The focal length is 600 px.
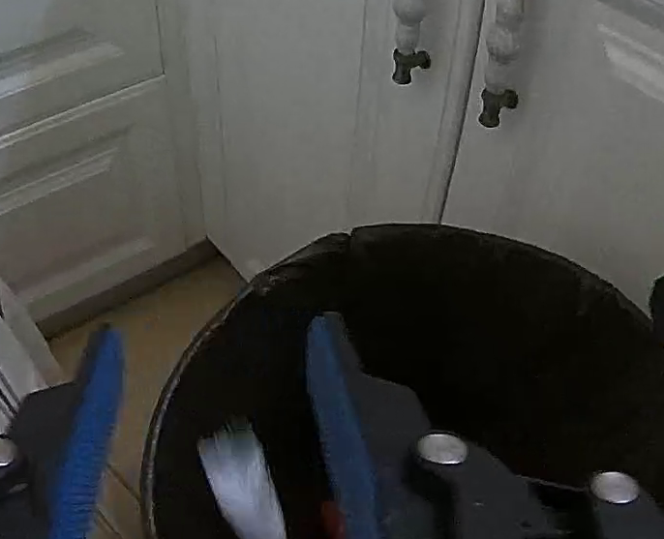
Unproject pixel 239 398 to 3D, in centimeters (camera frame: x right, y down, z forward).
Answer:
(-4.5, 6.6, 29.6)

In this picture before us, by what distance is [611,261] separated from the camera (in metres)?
0.372

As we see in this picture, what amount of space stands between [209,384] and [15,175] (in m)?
0.507

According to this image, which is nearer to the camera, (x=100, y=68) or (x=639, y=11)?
(x=639, y=11)

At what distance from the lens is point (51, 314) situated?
812 millimetres

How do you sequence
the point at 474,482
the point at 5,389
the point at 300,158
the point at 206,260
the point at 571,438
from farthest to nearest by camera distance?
the point at 206,260 > the point at 300,158 > the point at 571,438 > the point at 5,389 > the point at 474,482

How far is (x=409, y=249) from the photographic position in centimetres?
33.1

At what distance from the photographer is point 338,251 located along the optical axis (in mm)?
316

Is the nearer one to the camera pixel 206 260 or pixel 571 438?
pixel 571 438

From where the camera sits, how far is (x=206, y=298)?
0.952 metres

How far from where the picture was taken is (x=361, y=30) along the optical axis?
17.70 inches

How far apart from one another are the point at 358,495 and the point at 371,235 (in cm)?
24.8

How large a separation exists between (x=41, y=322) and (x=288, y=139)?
1.598 ft

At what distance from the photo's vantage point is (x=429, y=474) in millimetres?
80

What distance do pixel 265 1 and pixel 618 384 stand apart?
1.468 feet

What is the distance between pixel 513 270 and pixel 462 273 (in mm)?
30

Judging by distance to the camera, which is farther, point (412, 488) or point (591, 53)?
point (591, 53)

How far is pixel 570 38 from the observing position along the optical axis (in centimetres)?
32.0

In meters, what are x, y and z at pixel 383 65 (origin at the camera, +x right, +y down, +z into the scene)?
(0.045, -0.159, 0.450)

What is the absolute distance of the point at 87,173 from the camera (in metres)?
0.703

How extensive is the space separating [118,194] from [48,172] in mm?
114

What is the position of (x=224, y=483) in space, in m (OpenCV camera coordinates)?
(-0.047, 0.102, 0.265)

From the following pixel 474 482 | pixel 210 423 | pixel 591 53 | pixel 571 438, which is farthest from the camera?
pixel 571 438
